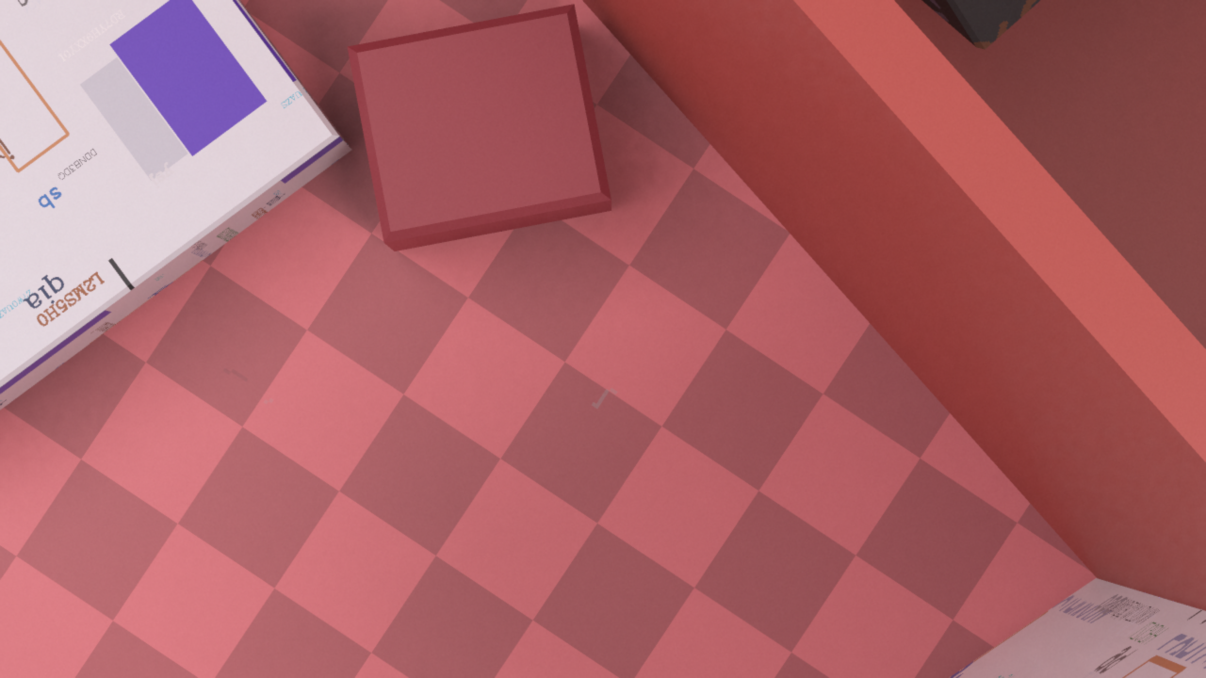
Input: Camera distance of the block at (x=480, y=128)? A rough figure will do.
Output: 560 millimetres
Input: How far is the spot at pixel (x=965, y=401) from me, looking through this camera? A rough figure will do.
Output: 549 millimetres
Input: How far off is the spot at pixel (x=917, y=485) from whoever took this picture? A rough figure will do.
Output: 589 millimetres
Input: Determine the distance from the spot at pixel (x=532, y=470) to the block at (x=480, y=128). A rough figure will do.
Output: 62 millimetres
Input: What's the camera depth reading for the spot at pixel (x=919, y=24)? A rough figure will do.
Output: 588 millimetres
Input: Tell me the distance between the camera and the spot at pixel (x=1110, y=585). A rough figure will do.
Output: 567 millimetres
Input: what is distance of the spot at pixel (x=79, y=668) to the camera
A rough figure will do.
Output: 588 millimetres
